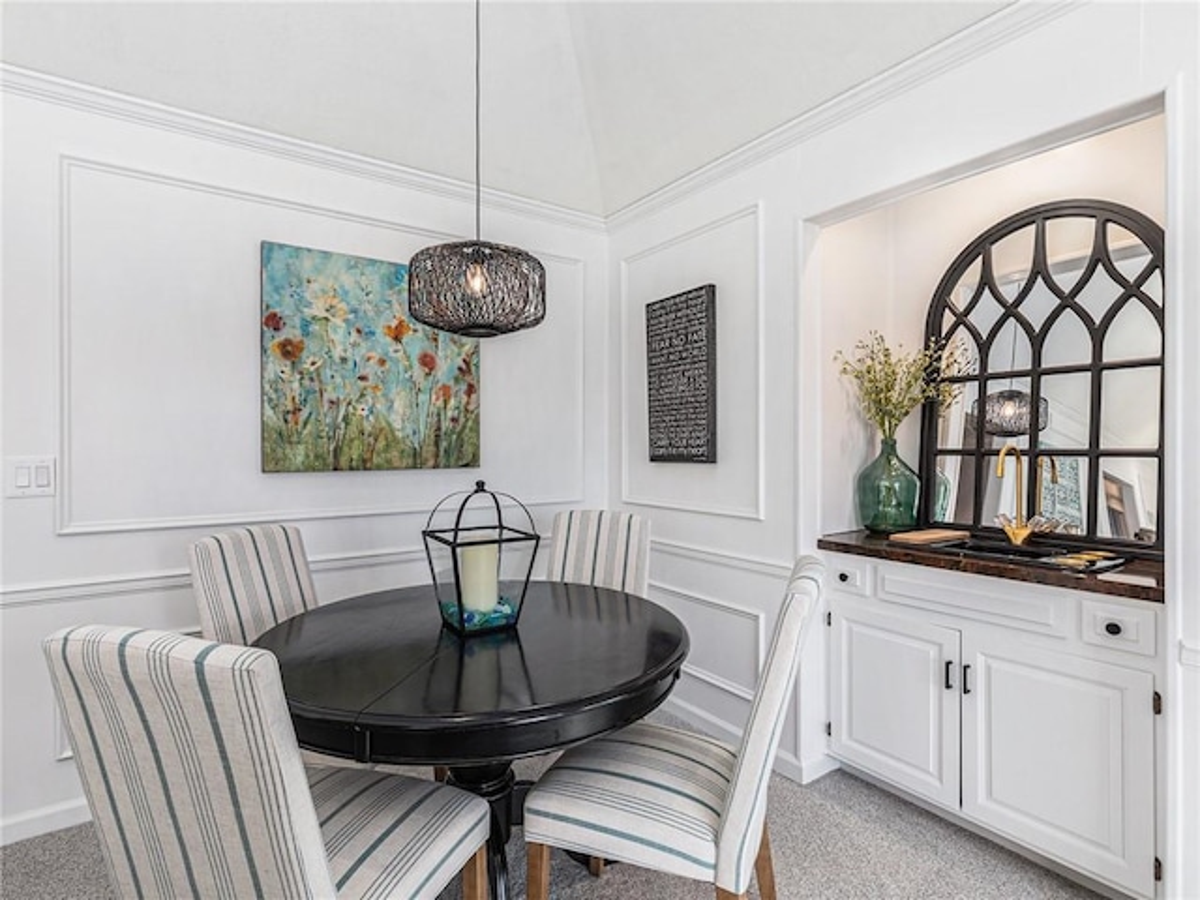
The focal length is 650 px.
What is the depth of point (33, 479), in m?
2.285
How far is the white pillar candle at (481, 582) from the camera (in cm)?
186.3
